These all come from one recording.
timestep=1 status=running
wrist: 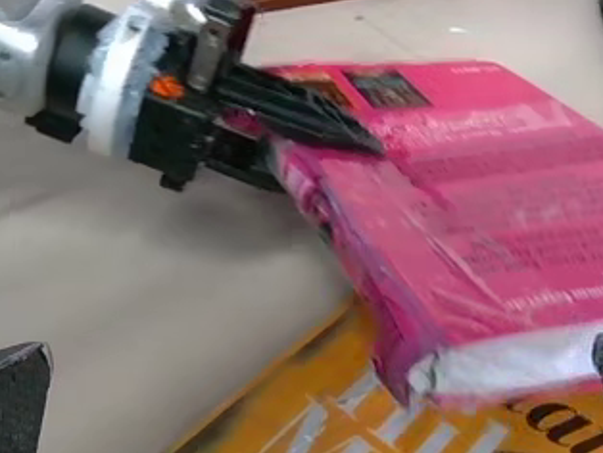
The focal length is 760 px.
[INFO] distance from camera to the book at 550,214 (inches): 11.9
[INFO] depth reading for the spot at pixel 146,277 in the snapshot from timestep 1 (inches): 13.2
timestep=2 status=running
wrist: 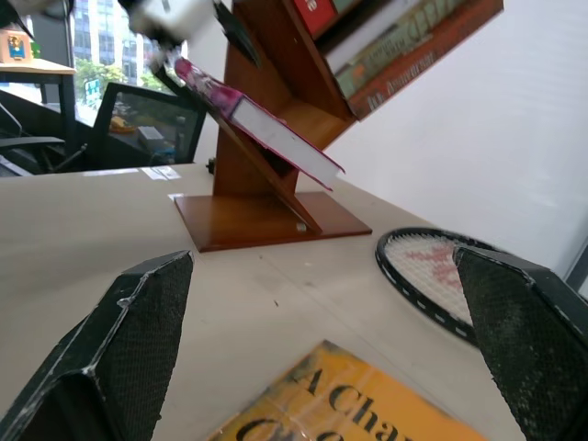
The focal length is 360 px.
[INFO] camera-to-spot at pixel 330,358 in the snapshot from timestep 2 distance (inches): 13.2
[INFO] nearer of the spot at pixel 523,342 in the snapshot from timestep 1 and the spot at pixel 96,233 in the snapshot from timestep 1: spot at pixel 523,342 in the snapshot from timestep 1
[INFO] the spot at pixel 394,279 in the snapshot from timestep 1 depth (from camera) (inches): 10.1
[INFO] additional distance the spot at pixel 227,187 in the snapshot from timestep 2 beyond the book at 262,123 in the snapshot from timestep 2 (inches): 10.2
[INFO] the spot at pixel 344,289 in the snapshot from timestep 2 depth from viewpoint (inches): 17.9
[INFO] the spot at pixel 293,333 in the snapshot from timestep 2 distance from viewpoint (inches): 14.6
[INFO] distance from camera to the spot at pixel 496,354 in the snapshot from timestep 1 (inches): 9.4
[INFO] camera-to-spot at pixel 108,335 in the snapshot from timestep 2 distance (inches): 2.4
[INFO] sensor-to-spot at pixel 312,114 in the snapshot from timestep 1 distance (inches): 12.4
